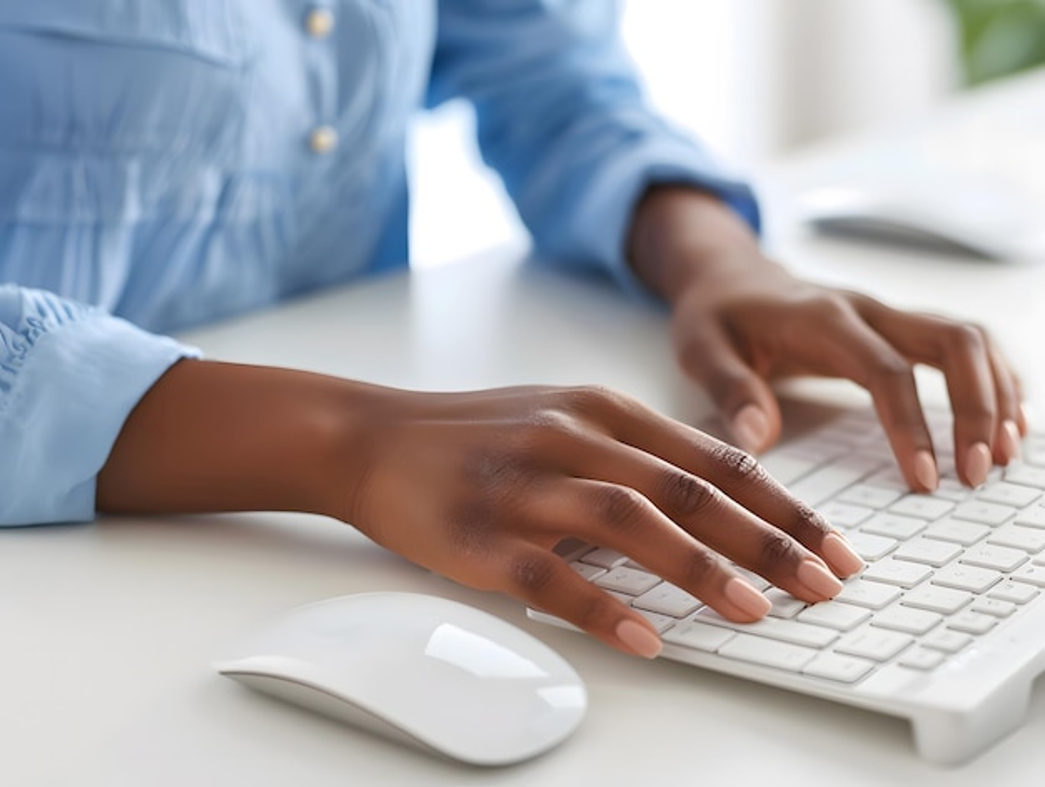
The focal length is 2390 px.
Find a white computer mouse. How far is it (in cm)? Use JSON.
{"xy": [416, 675], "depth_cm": 67.2}
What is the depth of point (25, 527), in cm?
82.0
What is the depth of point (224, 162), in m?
1.004
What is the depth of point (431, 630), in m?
0.692
